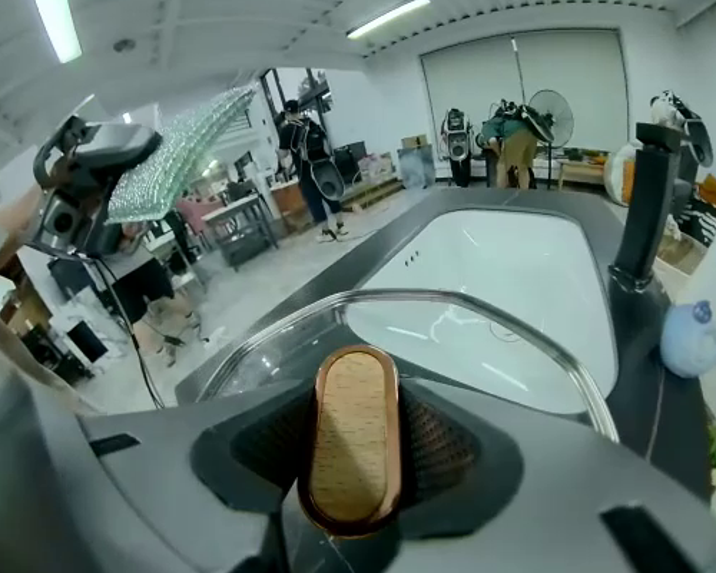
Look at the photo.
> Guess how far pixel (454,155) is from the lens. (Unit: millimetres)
Pixel (454,155) sits about 2757 millimetres away.
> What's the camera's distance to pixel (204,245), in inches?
The camera is 119.2 inches from pixel (204,245).
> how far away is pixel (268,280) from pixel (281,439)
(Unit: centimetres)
It comes to 244.0 centimetres.
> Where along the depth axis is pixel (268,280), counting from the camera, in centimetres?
It's 231.2 centimetres away.
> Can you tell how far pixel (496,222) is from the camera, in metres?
Its depth is about 0.406 metres.
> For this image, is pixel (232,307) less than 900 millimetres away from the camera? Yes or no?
No
